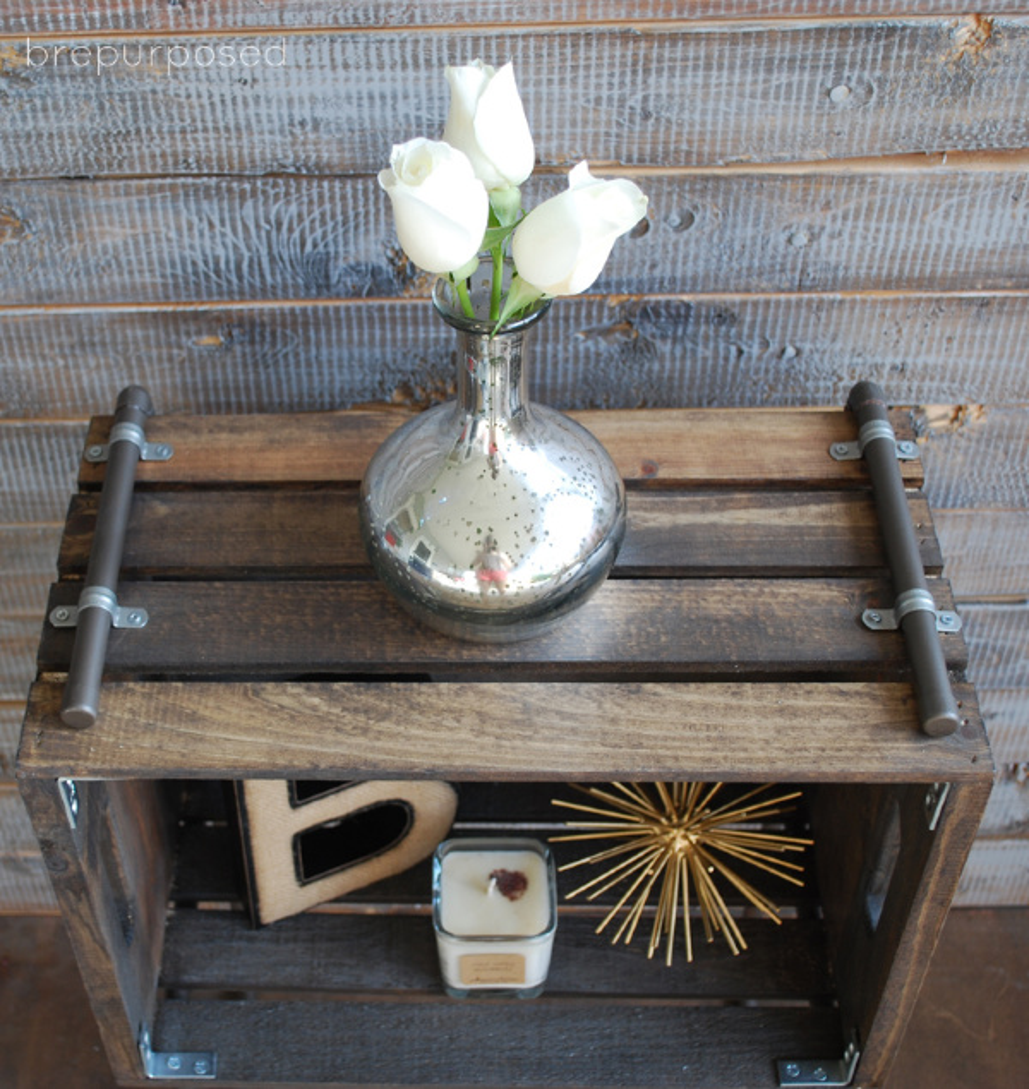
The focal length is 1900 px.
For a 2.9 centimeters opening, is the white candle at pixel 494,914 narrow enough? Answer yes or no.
No.
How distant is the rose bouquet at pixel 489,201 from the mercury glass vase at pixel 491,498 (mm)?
Between the mercury glass vase at pixel 491,498 and the rose bouquet at pixel 489,201, the distance is 139 millimeters.
